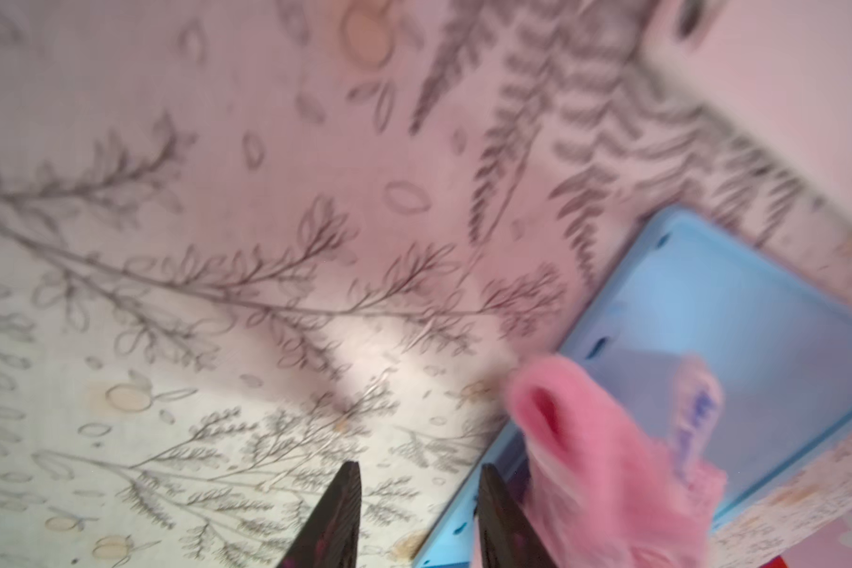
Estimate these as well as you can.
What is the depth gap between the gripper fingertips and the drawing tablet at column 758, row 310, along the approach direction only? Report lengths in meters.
0.039 m
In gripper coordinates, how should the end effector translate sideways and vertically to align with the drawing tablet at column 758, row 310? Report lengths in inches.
right by 4.8 in, up by 1.2 in
